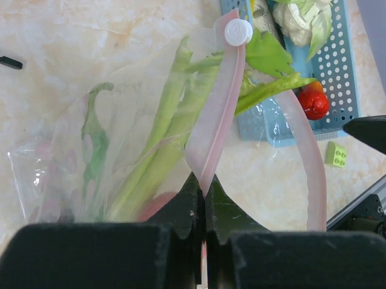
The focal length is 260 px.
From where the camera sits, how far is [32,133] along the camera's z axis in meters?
0.34

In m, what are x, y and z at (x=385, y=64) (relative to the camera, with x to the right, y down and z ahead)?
(0.463, -0.193, 0.608)

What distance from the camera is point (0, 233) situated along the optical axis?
32.0cm

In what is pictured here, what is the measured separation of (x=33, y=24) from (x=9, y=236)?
0.27 metres

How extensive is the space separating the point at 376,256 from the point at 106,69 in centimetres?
38.9

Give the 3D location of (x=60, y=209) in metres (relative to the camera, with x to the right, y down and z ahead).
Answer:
(-0.164, 0.081, 0.329)

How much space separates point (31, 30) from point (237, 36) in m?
0.31

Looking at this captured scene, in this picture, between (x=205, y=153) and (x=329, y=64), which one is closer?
(x=205, y=153)

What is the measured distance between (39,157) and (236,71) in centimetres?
30.0

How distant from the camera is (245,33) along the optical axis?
0.15 metres

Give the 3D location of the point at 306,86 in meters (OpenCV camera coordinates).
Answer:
(0.211, -0.108, 0.476)

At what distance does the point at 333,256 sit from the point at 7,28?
16.46 inches

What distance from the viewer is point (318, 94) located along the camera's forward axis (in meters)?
0.46

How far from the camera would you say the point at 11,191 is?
1.068 feet

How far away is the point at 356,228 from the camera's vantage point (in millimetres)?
510

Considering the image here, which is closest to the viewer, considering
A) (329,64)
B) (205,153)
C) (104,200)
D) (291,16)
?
(205,153)

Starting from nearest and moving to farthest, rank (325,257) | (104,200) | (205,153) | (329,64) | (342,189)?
(325,257) < (205,153) < (104,200) < (329,64) < (342,189)

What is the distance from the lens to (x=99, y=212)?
12.66 inches

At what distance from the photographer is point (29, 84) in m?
0.34

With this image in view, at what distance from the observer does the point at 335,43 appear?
1.517ft

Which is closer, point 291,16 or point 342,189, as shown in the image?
point 291,16

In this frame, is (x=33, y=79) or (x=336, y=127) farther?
(x=336, y=127)

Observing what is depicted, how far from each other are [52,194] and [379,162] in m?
0.66
